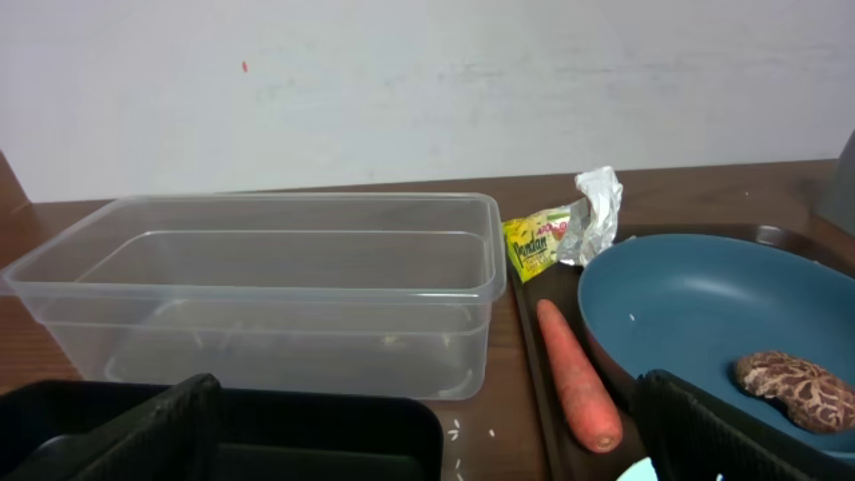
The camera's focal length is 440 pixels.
Input: Scanning the photo from its right edge to its left, does the centre come after or before the carrot?
Output: after
Input: Pulling the carrot to centre it in the picture: is the trailing edge its left or right side?
Output: right
Input: Between the dark blue dish at <726, 298> and the image centre, which has the smaller pixel x-coordinate, the centre or the object?
Output: the centre
Input: Is the dark blue dish at <726, 298> closest to the right or left edge of the photo?
Output: right
